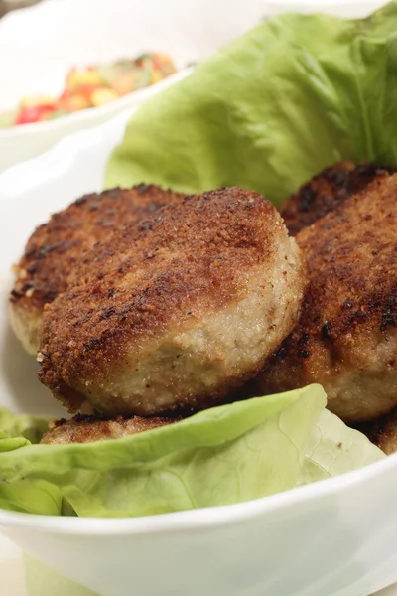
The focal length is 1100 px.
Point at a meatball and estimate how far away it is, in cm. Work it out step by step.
Position in the image: (175, 309)
Edge pixels: (50, 388), (288, 237)
Size in pixels = sqrt((288 - 50)^2 + (388 - 237)^2) = 282 px
Physical size ≈ 6.8 cm
Depth = focal length * physical size / size in pixels = 1100 * 6.8 / 282 = 26.5 cm
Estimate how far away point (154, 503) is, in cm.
23.4
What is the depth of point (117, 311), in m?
0.269
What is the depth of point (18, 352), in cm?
33.0
